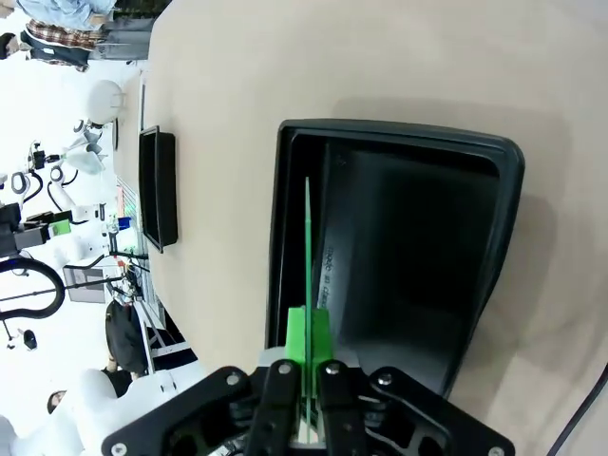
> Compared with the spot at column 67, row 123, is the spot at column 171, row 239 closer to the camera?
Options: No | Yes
Yes
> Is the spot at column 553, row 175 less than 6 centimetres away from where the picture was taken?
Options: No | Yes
No
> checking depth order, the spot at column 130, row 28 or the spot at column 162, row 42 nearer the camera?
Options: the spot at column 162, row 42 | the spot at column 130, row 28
the spot at column 162, row 42
